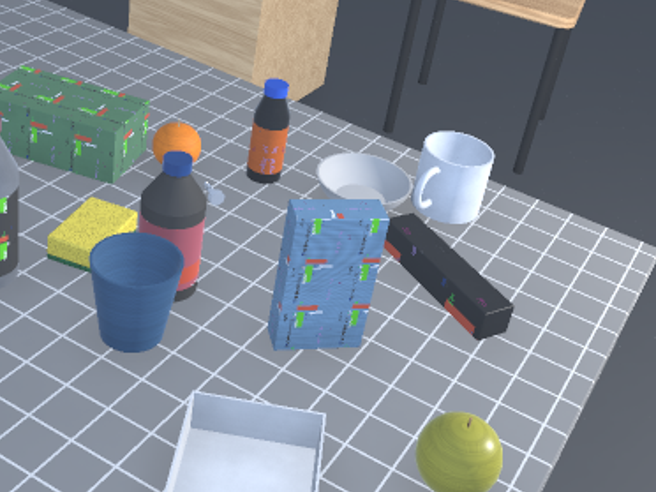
### how far behind the box @ 327,272, depth-wise, is point 443,205? Measure in inches.
Point 443,205 is more remote from the camera than the box @ 327,272 by 11.3 inches.

### How far is the box @ 327,272 to point 129,228? Measure in inches.
The distance separating the box @ 327,272 and point 129,228 is roughly 10.7 inches.

### Does point 129,228 sit beyond the 100 inches mark from the camera? (yes/no)
no

### If you stretched a string from point 387,120 straight to point 455,434, how long would it be? Measure in inches.
The estimated distance from point 455,434 to point 387,120 is 77.9 inches.

### Point 473,168 — depth? Measure in inches.
Point 473,168 sits 48.9 inches from the camera.

### Depth estimate for point 434,290, please. Measure in inches.
Looking through the camera, point 434,290 is about 45.1 inches away.

### Distance of point 415,337 from the lens? Measure in inches.
Looking through the camera, point 415,337 is about 42.7 inches away.

### please estimate depth for point 455,434
Measure in inches.
Along the camera's viewing axis, point 455,434 is 34.4 inches out.

